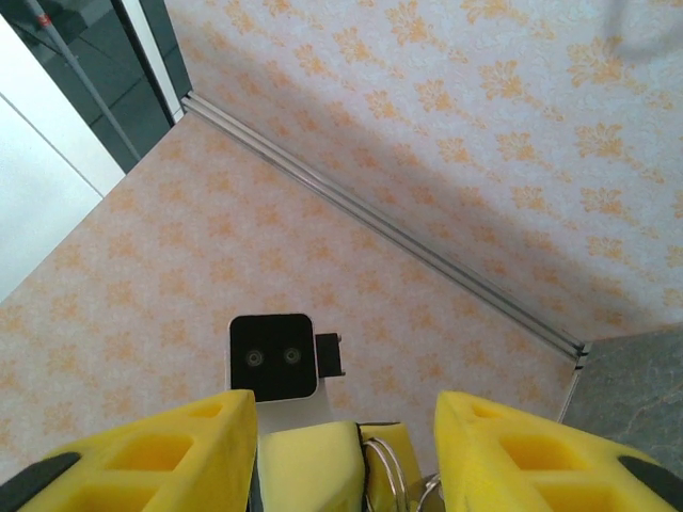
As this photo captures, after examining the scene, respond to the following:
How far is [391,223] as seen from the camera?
846mm

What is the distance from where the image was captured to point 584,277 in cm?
64.9

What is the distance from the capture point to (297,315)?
21.1 centimetres

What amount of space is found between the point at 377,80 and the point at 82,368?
2.219ft

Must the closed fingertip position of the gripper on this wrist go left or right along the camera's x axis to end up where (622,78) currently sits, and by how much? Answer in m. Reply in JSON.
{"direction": "right", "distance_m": 0.253}

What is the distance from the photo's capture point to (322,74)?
0.609 metres

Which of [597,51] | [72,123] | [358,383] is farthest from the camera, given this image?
[72,123]

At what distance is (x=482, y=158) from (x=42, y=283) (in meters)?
0.781

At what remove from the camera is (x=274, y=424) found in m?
0.189

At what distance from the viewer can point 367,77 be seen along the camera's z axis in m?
0.562

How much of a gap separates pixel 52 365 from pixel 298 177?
0.556 metres

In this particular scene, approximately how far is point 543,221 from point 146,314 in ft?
2.248

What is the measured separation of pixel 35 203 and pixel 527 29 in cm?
247.6

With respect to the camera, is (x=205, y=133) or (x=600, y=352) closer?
(x=600, y=352)

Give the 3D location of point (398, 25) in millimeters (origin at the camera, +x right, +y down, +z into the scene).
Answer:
(60, -257, 469)

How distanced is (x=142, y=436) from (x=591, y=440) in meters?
0.075

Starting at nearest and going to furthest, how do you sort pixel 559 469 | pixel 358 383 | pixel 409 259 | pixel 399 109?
pixel 559 469 < pixel 399 109 < pixel 358 383 < pixel 409 259

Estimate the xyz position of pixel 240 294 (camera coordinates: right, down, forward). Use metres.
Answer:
(-0.199, 0.080, 0.789)

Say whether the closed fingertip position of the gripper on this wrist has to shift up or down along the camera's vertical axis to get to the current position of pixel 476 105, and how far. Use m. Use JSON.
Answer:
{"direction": "up", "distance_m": 0.212}

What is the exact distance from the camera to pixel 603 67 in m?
0.381

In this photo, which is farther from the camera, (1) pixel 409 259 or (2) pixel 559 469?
(1) pixel 409 259

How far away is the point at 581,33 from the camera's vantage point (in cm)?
36.8

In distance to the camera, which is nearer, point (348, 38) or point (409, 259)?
point (348, 38)

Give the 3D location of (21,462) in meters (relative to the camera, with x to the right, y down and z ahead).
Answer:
(-0.517, 0.335, 0.661)

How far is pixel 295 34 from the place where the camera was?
1.879 feet

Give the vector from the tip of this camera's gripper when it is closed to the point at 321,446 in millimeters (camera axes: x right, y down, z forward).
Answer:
(-7, 18, 20)

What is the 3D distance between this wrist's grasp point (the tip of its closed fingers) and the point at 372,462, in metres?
0.028
